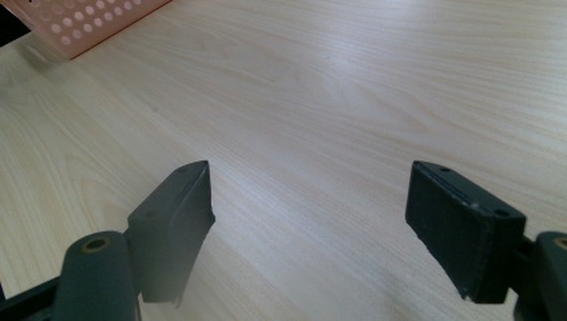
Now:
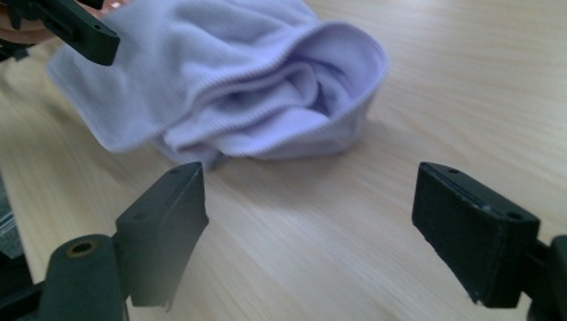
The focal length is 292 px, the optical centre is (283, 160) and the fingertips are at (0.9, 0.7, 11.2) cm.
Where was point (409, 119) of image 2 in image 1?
[372, 93]
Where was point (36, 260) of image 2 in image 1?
[8, 266]
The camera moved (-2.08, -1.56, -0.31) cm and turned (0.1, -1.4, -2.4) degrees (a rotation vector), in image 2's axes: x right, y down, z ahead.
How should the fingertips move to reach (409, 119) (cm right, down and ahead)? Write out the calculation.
Match in image 1: (372, 93)
Lens distortion: small
Corrected for the turn = (372, 93) rotated by (-0.1, 1.4, 2.4) degrees = (383, 97)
Disparity in x = 383 - 409 = -26 px
Pixels from centre = 383 - 283 = 100 px
Depth = (focal length * move right - pixels from centre * move ahead) / disparity = (292 * (-2.08) - 100 * (-0.31)) / (-26) = (-607.36 - (-31)) / (-26) = -576.36 / (-26) = 22.2 cm
Right of the camera = (x - centre x) * depth / focal length = (409 - 283) * 22.2 / 292 = 9.6 cm
Down from the camera = (y - centre y) * depth / focal length = (119 - 160) * 22.2 / 292 = -3.1 cm
From the fingertips = (right, down, depth) - fingertips = (9.6, -3.1, 22.2) - (0.9, 0.7, 11.2) = (8.7, -3.8, 11.0) cm
Between the fingers? no
